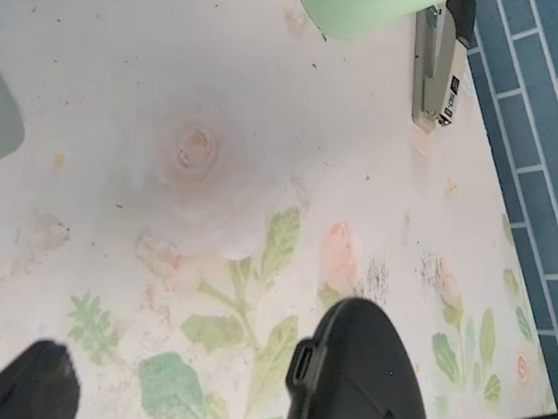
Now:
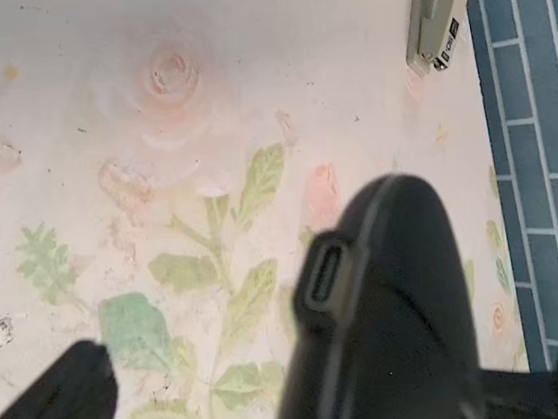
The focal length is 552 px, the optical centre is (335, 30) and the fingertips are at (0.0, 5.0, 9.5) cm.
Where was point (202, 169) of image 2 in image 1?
[225, 235]
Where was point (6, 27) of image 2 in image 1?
[55, 121]
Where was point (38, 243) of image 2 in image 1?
[85, 310]
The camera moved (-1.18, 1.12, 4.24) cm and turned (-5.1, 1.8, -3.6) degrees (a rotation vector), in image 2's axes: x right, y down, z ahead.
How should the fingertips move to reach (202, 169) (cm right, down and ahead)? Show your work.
Same point in image 1: (225, 235)
Lens distortion: small
Without the rotation = (225, 235) rotated by (5.1, -1.8, 3.6) degrees = (199, 174)
Parallax in y = 174 - 169 = 5 px, too small to triangulate
Depth by eye ≈ 33.1 cm
Right of the camera ≈ -8.0 cm
Down from the camera ≈ 7.7 cm
Offset = (right, down, depth) - fingertips = (-8.0, 7.7, 33.1) - (0.0, 5.0, 9.5) = (-8.0, 2.7, 23.6) cm
Would the fingertips close on that exact spot? no
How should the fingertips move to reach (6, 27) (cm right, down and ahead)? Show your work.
Same point in image 1: (55, 121)
Lens distortion: small, but non-square pixels can throw off triangulation
Depth by eye ≈ 25.7 cm
Right of the camera = (x - centre x) × depth / focal length = (6 - 335) × 25.7 / 552 = -15.3 cm
Down from the camera = (y - centre y) × depth / focal length = (27 - 30) × 25.7 / 552 = -0.1 cm
Offset = (right, down, depth) - fingertips = (-15.3, -0.1, 25.7) - (0.0, 5.0, 9.5) = (-15.3, -5.1, 16.2) cm
Would the fingertips close on that exact spot? no
